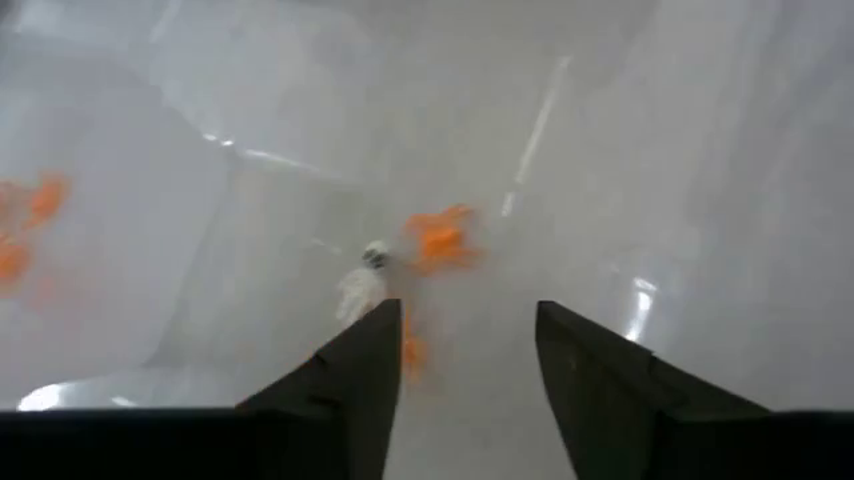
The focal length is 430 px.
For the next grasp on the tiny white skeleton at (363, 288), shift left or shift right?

Left

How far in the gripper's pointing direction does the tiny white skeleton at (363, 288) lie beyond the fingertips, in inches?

2.0in

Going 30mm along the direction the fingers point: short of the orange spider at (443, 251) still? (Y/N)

Y

